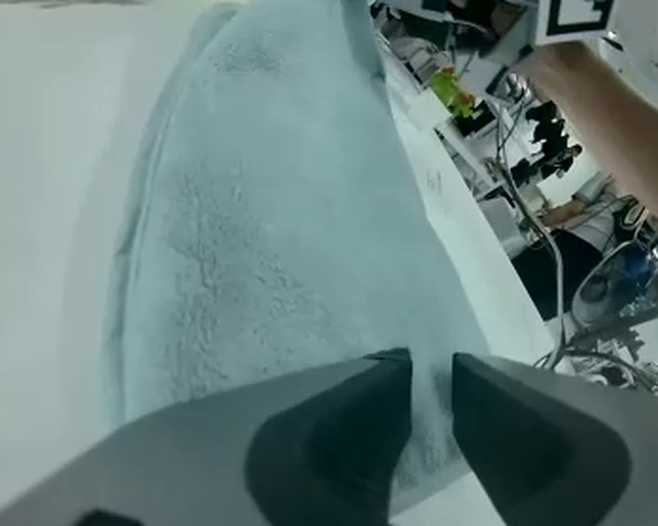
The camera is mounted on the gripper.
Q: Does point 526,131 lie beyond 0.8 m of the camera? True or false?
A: True
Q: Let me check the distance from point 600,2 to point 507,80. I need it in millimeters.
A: 106
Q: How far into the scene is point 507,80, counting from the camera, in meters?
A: 0.183
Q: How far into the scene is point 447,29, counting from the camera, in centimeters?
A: 17.7
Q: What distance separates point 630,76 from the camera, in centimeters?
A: 151.8
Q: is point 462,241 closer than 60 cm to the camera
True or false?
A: True
